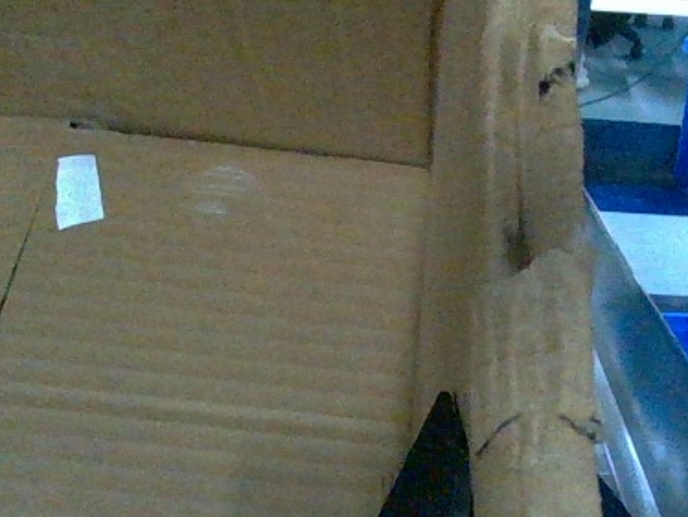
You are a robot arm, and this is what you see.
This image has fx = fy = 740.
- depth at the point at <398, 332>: 25.7cm
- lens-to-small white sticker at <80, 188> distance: 29.0cm
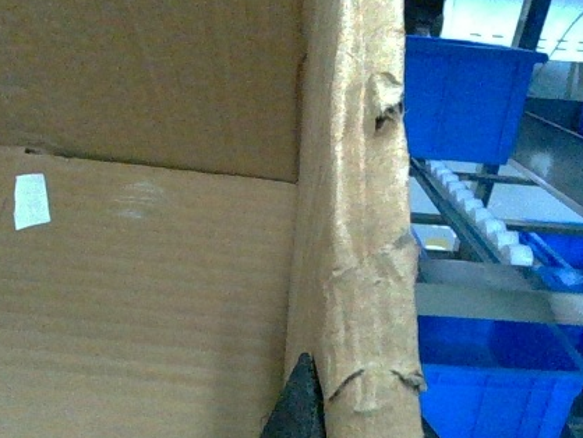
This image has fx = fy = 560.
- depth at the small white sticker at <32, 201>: 28.9cm
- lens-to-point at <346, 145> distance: 8.5cm
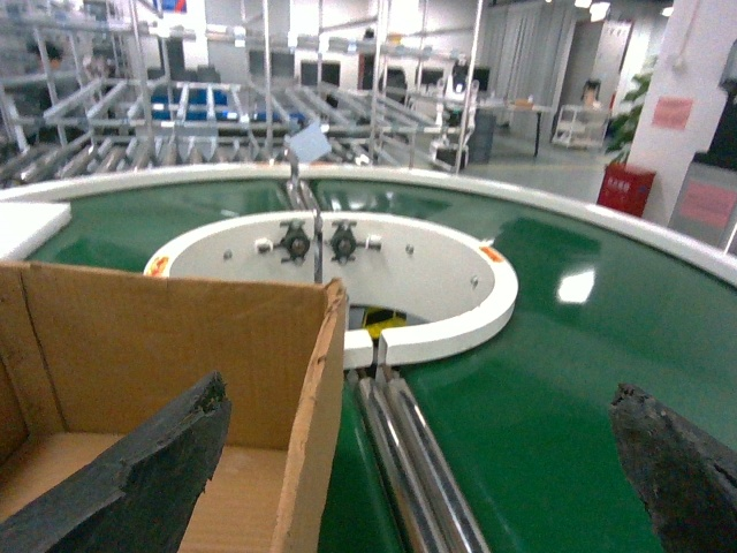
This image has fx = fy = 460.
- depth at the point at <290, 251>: 104.3cm
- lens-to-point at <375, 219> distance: 106.8cm
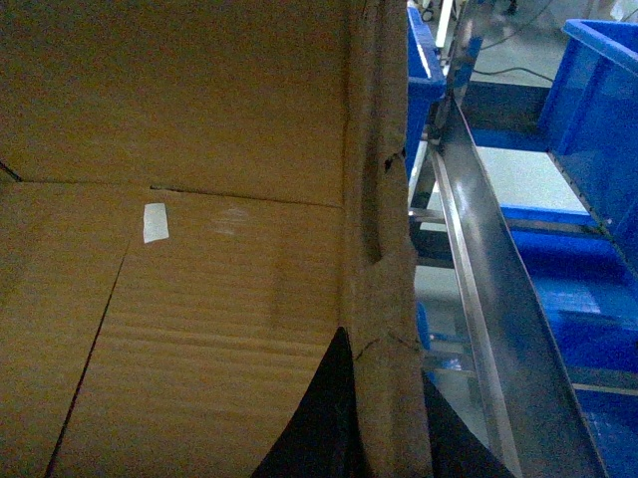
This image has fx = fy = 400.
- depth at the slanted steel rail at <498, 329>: 36.9cm
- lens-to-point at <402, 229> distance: 7.1cm
